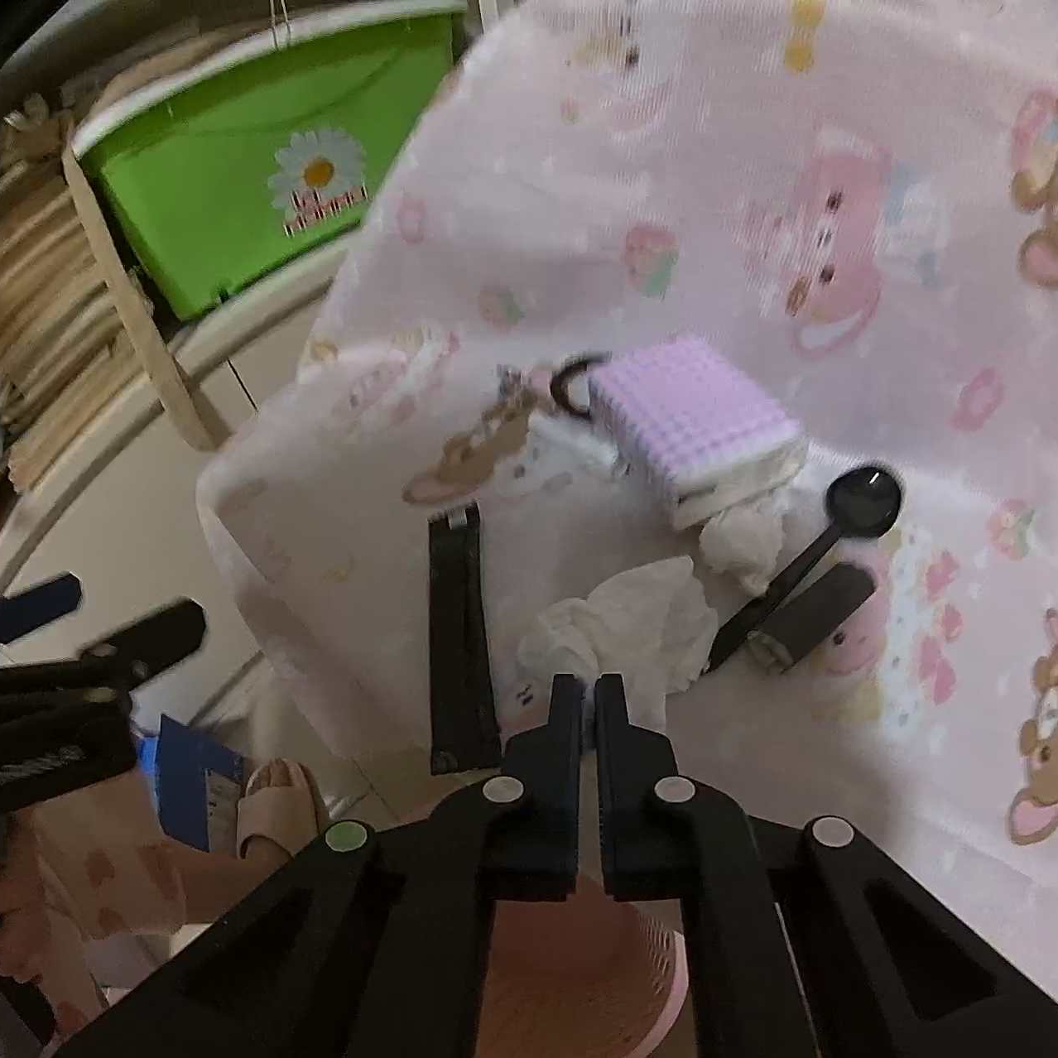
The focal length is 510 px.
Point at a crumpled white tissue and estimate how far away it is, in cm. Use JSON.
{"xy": [627, 617], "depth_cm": 14.8}
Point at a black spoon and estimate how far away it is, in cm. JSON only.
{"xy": [834, 522], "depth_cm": 17.5}
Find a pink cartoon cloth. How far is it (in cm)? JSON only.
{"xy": [959, 273], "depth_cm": 12.1}
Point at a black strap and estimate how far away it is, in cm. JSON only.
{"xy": [461, 646], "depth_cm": 16.1}
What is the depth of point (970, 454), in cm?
16.3
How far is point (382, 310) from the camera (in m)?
0.250
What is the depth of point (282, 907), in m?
0.049
